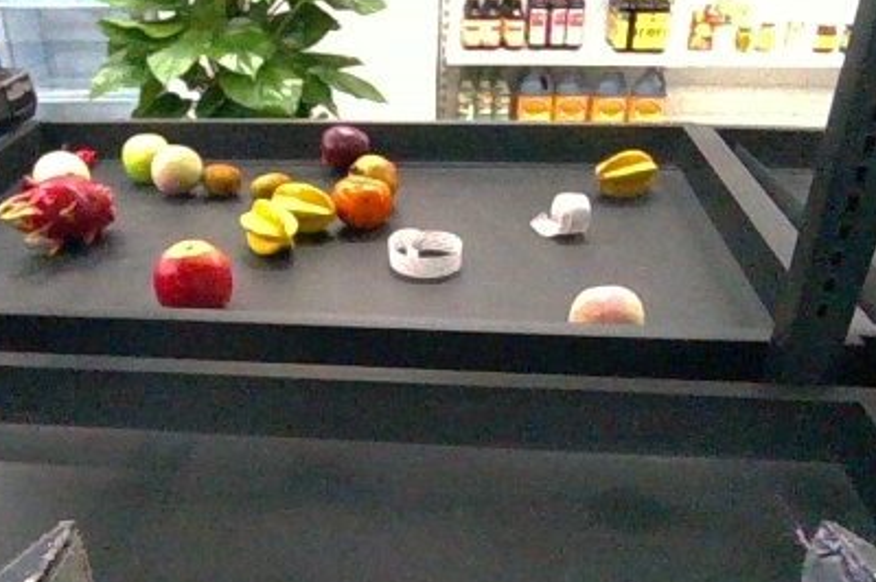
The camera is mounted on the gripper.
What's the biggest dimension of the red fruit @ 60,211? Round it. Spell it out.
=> fourteen centimetres
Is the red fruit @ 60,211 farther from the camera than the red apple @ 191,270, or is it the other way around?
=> the red fruit
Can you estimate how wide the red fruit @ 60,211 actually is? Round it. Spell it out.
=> nine centimetres
